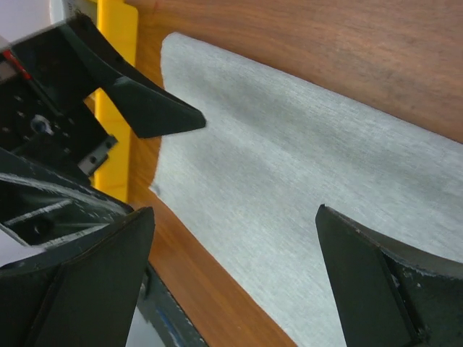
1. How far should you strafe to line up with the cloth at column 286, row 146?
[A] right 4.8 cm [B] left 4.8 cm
A
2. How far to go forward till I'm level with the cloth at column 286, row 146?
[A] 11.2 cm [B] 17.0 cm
A
